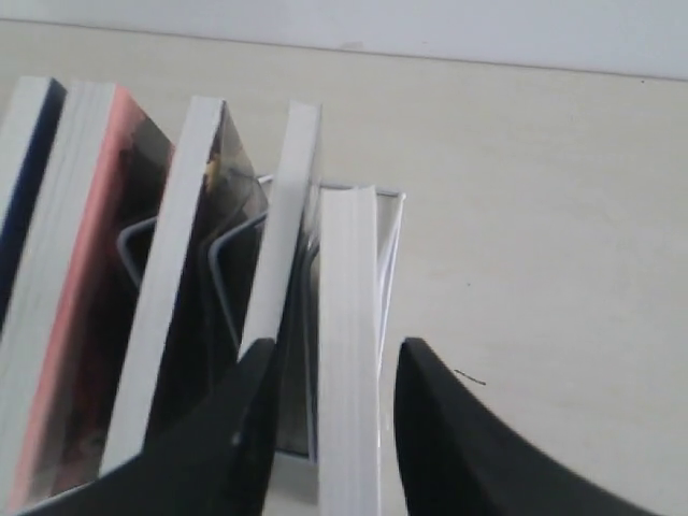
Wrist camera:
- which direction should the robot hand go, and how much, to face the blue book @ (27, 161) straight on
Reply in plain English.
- 11.1 centimetres to the left and 3.0 centimetres up should do it.
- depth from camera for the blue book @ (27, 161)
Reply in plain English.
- 19.1 centimetres from the camera.
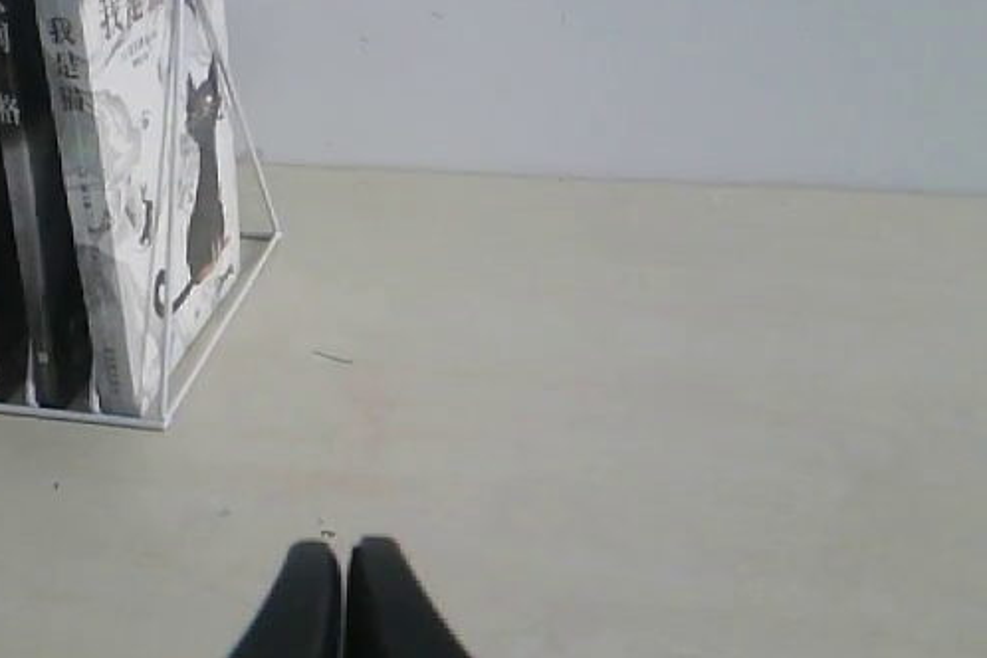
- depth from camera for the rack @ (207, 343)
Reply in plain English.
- 50.6 centimetres from the camera.
